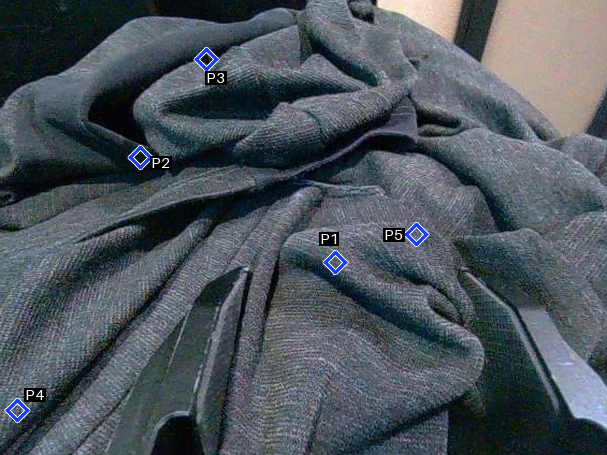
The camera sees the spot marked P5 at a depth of 10.8 cm.
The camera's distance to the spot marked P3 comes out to 15.7 cm.
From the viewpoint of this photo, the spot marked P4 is 9.1 cm away.
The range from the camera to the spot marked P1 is 10.3 cm.
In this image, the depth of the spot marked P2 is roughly 15.1 cm.
